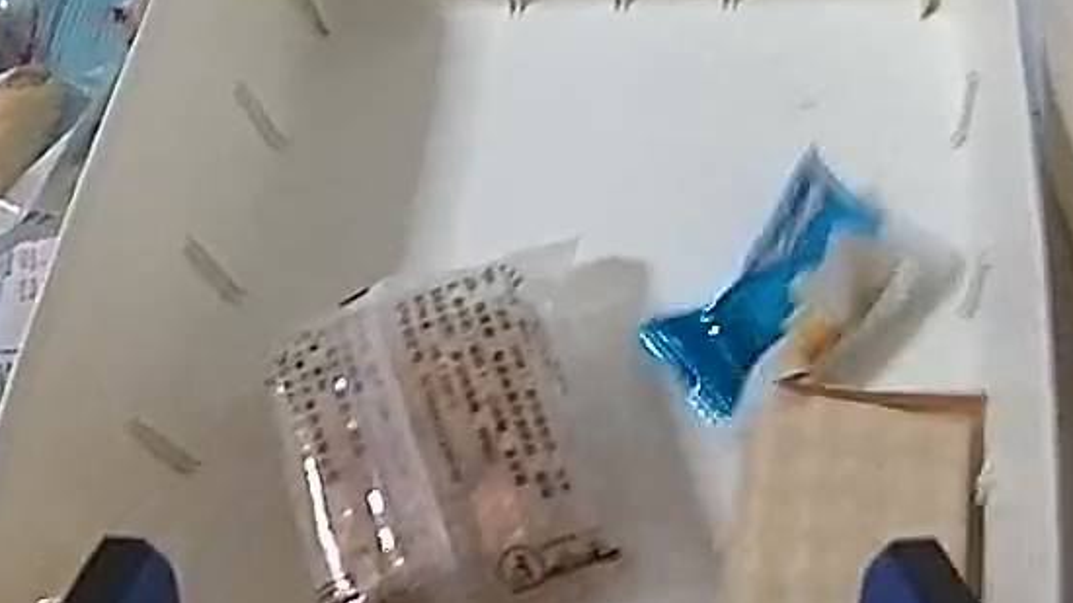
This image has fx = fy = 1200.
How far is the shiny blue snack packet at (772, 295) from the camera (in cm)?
34.4
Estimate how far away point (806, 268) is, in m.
0.330
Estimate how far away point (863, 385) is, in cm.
31.9
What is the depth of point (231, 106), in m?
0.379
